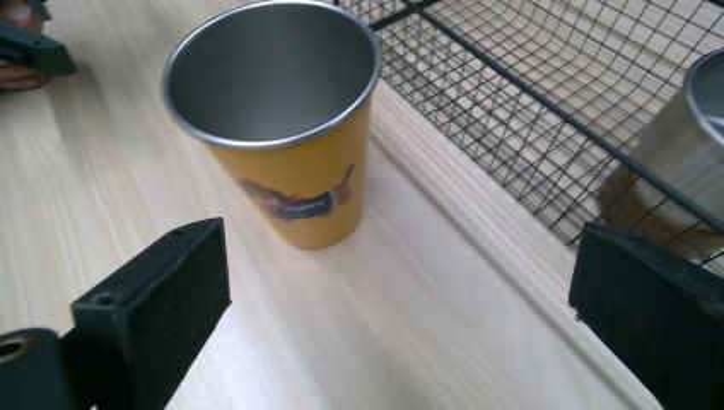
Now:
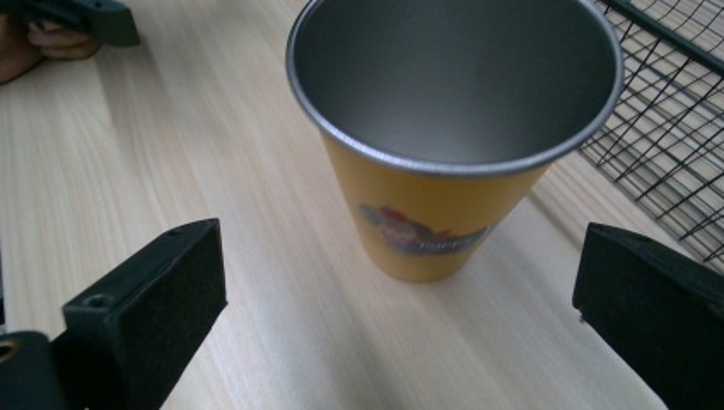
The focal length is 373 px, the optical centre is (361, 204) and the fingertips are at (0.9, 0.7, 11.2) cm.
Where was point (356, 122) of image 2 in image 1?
[232, 124]
